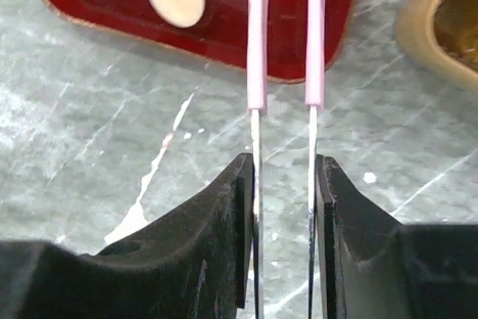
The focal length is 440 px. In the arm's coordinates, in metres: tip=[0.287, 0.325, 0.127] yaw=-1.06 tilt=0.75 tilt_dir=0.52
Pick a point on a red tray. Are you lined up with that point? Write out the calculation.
Red tray: pixel (105, 3)
Spot straight below the gripper: (297, 117)
Offset right in the picture ≈ -0.106 m
Offset up in the picture ≈ 0.064 m
Picture right, in the arm's axes = (cos(yaw), sin(yaw)) = (cos(-1.06), sin(-1.06)) = (0.489, -0.872)
Picture up, in the arm's axes = (-sin(yaw), cos(yaw)) = (0.872, 0.489)
Move = offset right · picture right + offset up · picture up = -0.106 · (0.489, -0.872) + 0.064 · (0.872, 0.489) = (0.004, 0.124) m
New position = tip + move = (0.287, 0.325) + (0.004, 0.124) = (0.291, 0.449) m
Distance to move = √(0.004² + 0.124²) = 0.124 m
Lined up (within 0.02 m)? 0.124 ≥ 0.02, so no
